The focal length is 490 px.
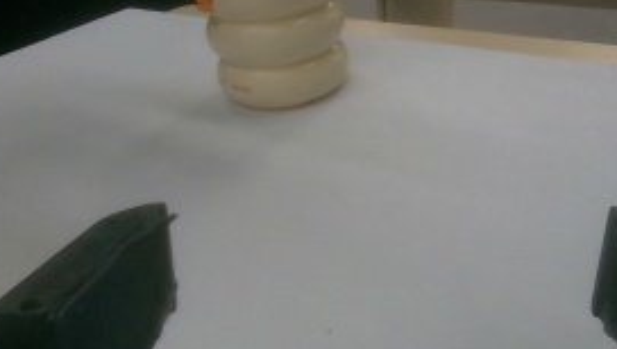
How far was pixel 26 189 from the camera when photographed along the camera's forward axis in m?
0.323

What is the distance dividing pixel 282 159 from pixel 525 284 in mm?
163

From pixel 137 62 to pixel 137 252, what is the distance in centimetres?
45.7

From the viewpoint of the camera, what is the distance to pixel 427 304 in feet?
0.669

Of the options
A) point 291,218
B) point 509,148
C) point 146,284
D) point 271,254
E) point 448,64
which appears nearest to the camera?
point 146,284

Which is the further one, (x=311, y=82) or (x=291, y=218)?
(x=311, y=82)

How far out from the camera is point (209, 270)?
0.783ft

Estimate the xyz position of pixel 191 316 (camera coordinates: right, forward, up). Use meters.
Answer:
(-0.051, 0.217, -0.063)

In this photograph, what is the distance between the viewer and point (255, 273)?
23.4cm

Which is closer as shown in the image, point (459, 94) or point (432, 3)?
point (459, 94)

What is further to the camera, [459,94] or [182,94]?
[182,94]

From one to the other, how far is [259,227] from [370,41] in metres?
0.267

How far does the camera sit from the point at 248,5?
1.062ft

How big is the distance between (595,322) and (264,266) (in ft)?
0.474

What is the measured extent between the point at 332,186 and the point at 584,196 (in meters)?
0.134

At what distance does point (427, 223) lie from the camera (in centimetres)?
24.7

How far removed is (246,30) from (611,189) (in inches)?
9.56

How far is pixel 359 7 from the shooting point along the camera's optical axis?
75.24 inches

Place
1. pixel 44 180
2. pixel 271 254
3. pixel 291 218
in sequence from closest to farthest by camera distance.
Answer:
pixel 271 254 < pixel 291 218 < pixel 44 180

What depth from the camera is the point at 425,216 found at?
251mm

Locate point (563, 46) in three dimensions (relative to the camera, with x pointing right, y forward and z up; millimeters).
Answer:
(243, 459, 122)

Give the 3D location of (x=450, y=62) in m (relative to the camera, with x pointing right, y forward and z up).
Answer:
(0.118, 0.404, 0.093)

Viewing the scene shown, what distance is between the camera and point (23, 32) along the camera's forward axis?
0.681 meters
